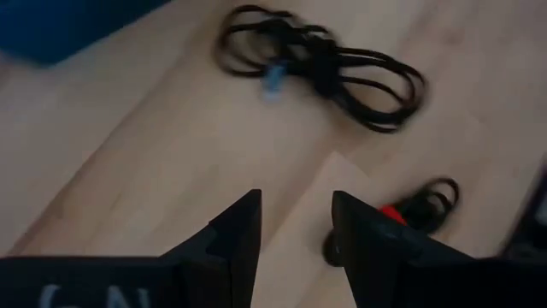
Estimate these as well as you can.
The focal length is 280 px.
Aiming the end effector at the blue bin at pixel (48, 26) requires, in the camera image, a move up.
Aligning the TCP with the blue bin at pixel (48, 26) requires a shift to the left.
